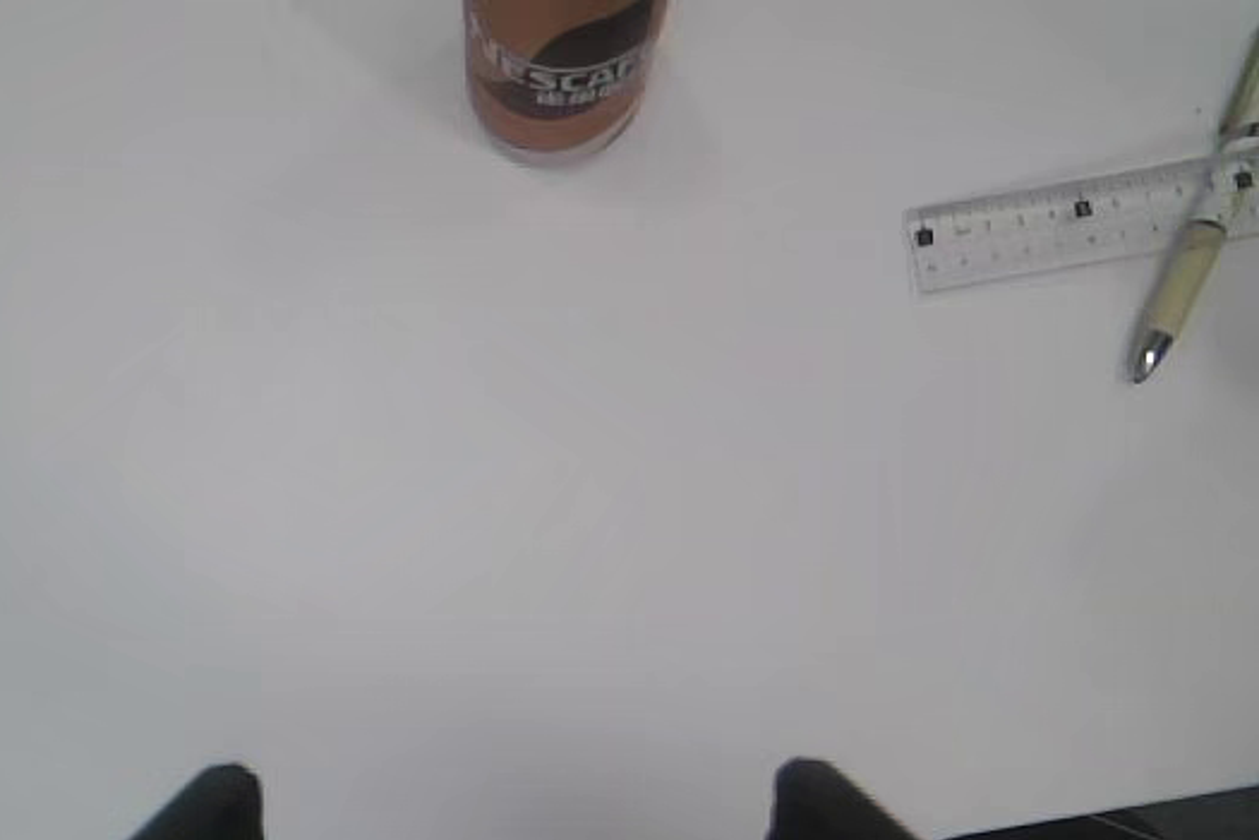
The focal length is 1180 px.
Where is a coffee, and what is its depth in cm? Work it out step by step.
Location: (557, 66)
Endpoints: (468, 79), (646, 79)
Apparent span = 646 - 468 = 178 px
Actual span ≈ 5.3 cm
Distance = focal length * actual span / apparent span = 1180 * 5.3 / 178 = 35.1 cm
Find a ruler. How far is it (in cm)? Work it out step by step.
Location: (1128, 214)
Endpoints: (911, 253), (1194, 202)
Apparent span = sqrt((1194 - 911)^2 + (253 - 202)^2) = 288 px
Actual span ≈ 9.3 cm
Distance = focal length * actual span / apparent span = 1180 * 9.3 / 288 = 38.1 cm
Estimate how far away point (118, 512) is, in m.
0.384
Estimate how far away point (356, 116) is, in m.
0.393
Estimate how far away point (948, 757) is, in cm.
37.7
